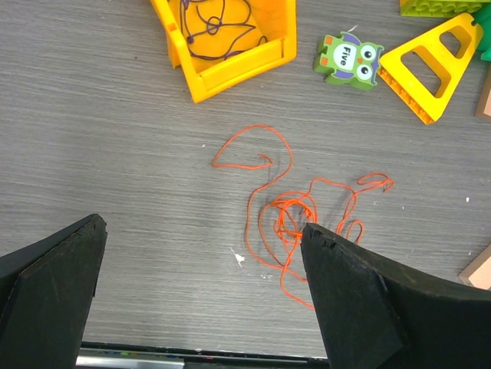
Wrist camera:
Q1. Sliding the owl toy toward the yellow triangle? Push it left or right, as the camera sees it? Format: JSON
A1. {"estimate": "right"}

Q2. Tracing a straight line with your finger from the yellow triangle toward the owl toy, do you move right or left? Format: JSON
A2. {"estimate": "left"}

